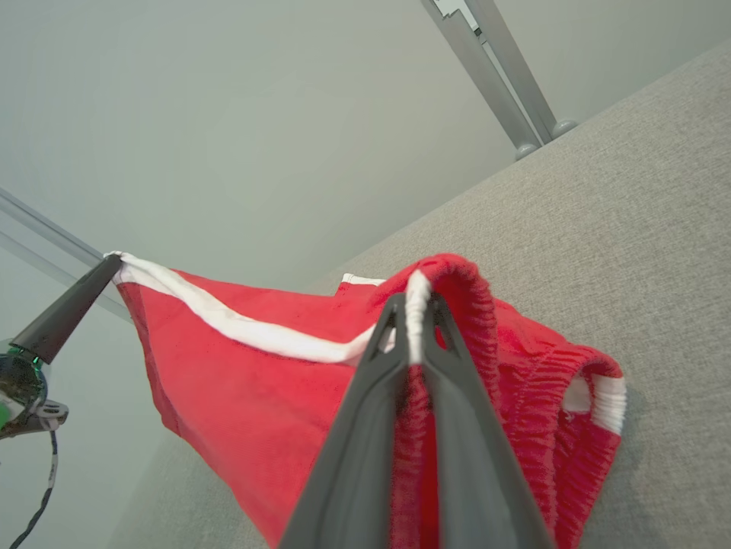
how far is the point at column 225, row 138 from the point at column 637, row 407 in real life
73.4 centimeters
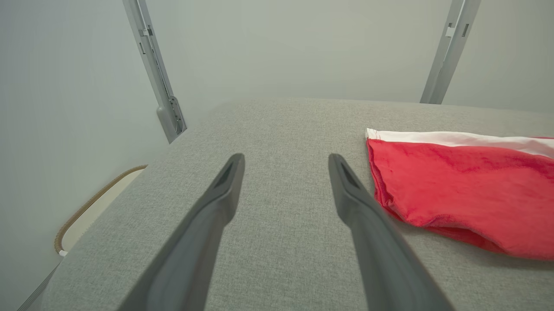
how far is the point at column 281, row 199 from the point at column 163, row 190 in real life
15.4 centimeters
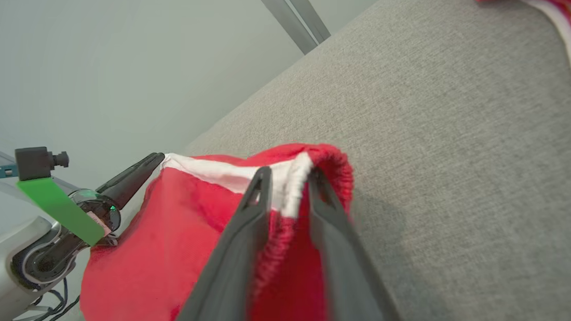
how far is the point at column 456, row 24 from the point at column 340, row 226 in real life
16.9 centimeters
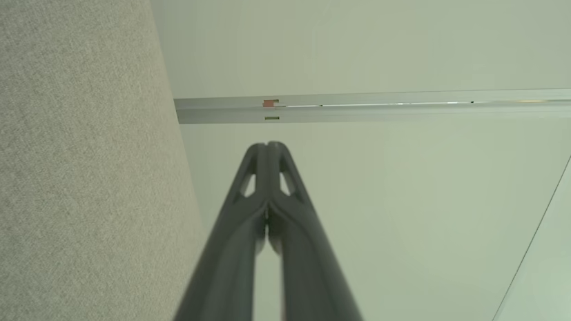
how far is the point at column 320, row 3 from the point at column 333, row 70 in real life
14.1 centimeters
